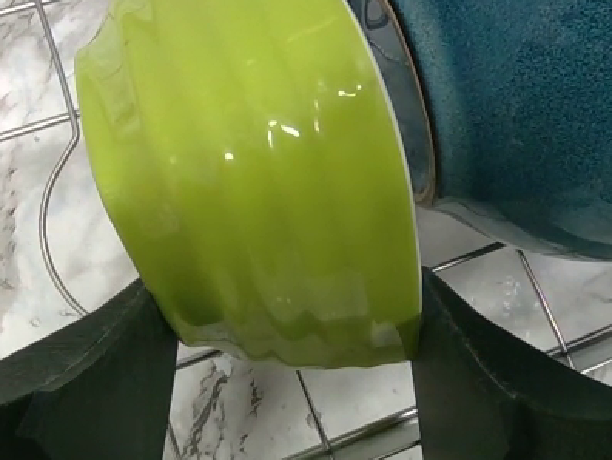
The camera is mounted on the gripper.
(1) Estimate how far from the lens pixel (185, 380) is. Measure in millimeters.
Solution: 220 mm
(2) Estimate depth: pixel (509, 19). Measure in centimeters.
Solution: 10.3 cm
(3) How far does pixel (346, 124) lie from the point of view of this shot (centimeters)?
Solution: 9.4 cm
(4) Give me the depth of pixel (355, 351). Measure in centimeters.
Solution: 12.2 cm
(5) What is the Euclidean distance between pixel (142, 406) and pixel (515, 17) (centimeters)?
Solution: 9.6 cm
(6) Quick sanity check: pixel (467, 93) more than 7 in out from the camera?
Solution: no
